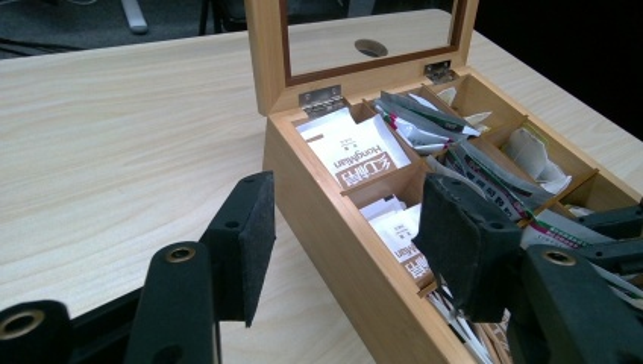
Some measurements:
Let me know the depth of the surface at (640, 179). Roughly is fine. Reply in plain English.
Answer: Roughly 390 mm from the viewpoint.
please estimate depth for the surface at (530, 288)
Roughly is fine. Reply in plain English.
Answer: It's roughly 64 mm from the lens.
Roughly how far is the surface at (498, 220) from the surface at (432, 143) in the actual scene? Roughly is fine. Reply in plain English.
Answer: 181 mm or so.
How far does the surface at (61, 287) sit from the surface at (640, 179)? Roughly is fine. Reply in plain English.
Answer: That's roughly 578 mm.
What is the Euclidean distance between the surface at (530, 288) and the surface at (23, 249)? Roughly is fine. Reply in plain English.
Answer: 281 mm or so.
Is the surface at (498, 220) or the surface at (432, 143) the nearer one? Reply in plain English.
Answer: The closer one is the surface at (498, 220).
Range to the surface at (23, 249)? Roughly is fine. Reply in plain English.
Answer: 214 mm, roughly.
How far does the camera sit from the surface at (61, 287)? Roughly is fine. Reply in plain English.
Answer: Roughly 204 mm.
